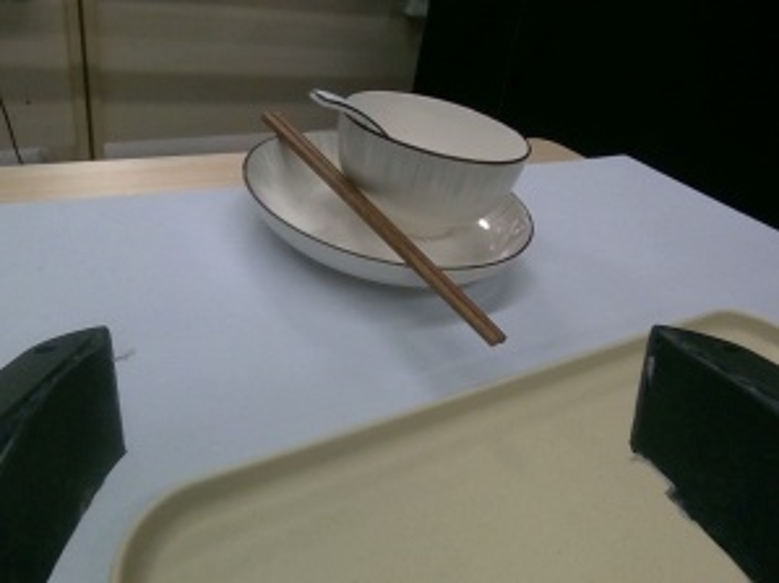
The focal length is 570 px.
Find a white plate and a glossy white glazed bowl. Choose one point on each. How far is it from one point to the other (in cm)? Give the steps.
White plate: pixel (272, 175), depth ~ 36.5 cm
Glossy white glazed bowl: pixel (436, 173), depth ~ 29.3 cm
Gap across the image ~ 9.3 cm
Depth gap = 36.5 - 29.3 = 7.2 cm
Straight-line distance = sqrt(gap across the image**2 + depth gap**2) = sqrt(9.3**2 + 7.2**2) = 11.8 cm
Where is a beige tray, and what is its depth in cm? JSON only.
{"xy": [480, 514], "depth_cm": 20.3}
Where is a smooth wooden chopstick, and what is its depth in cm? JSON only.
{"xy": [436, 284], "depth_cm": 26.1}
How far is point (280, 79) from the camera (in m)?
1.582
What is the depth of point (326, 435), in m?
0.204
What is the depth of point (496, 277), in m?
0.345
